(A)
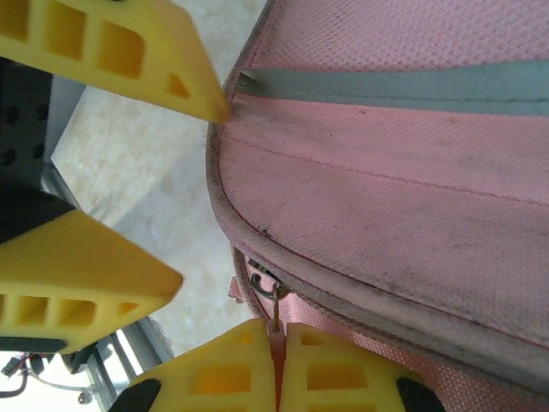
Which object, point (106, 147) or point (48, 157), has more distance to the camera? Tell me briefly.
That's point (48, 157).
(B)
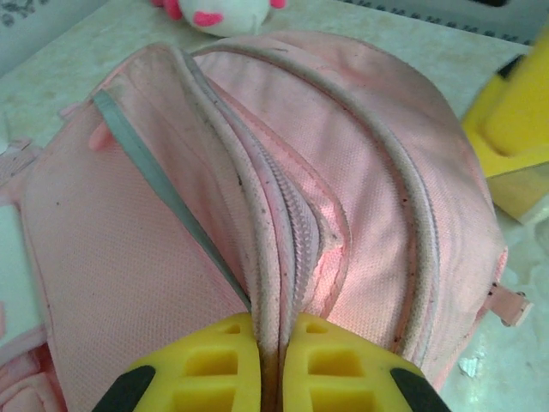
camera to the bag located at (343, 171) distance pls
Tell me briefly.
The depth is 0.110 meters.
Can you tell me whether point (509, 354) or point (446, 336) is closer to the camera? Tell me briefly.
Closer: point (446, 336)
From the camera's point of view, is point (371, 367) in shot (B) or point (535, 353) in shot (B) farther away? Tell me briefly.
Point (535, 353) in shot (B) is the more distant one.
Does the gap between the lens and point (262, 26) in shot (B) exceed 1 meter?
No
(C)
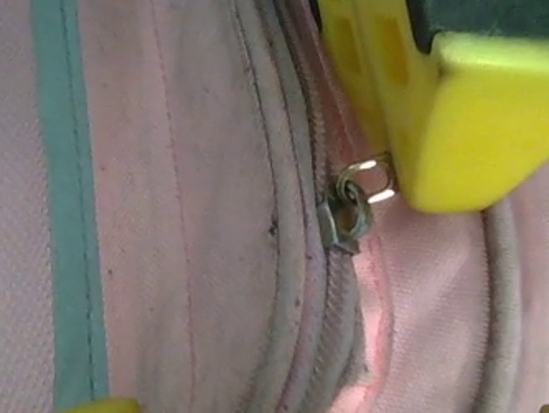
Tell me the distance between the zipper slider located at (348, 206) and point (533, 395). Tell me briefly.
Roughly 0.057 meters in a straight line.
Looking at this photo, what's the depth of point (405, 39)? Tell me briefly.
0.083 meters from the camera.
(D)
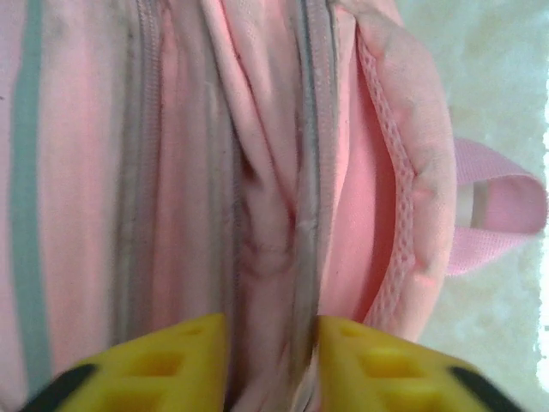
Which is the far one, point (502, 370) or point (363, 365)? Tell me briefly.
Point (502, 370) is the more distant one.
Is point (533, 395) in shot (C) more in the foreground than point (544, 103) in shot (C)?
No
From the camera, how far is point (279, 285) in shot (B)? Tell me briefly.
I'd estimate 0.076 meters.
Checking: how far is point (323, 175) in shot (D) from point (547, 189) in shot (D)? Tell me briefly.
They're about 0.135 meters apart.
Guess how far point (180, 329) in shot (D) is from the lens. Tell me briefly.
Estimated at 0.080 meters.
